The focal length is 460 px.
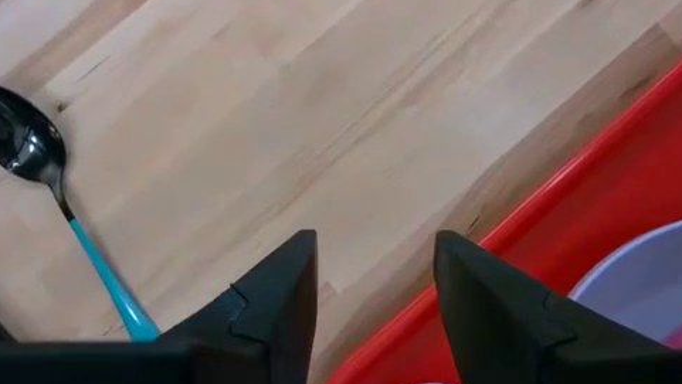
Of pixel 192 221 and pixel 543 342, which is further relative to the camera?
pixel 192 221

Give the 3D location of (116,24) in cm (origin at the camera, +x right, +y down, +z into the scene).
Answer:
(-14.3, -10.7, 28.7)

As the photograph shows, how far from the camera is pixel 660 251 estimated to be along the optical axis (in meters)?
0.278

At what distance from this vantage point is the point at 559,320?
0.065m

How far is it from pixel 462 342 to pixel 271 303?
41 mm

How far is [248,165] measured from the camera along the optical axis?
0.292 meters

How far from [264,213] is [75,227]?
118mm

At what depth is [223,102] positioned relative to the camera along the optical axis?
0.953 feet

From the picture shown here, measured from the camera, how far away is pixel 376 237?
0.297 m

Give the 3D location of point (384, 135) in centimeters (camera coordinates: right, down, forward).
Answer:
(2.8, -3.7, 29.6)

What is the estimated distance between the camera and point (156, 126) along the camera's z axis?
290mm

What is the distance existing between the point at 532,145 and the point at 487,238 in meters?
0.072

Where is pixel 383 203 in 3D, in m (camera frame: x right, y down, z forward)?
(0.027, 0.007, 0.297)

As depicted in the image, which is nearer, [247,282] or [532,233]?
[247,282]

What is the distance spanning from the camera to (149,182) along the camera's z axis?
0.290m

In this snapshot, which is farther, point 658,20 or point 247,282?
point 658,20

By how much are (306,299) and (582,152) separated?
9.97 inches

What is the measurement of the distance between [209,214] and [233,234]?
0.020 meters

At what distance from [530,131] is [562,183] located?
41 millimetres

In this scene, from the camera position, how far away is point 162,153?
0.290m

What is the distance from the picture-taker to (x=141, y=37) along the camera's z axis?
0.288m
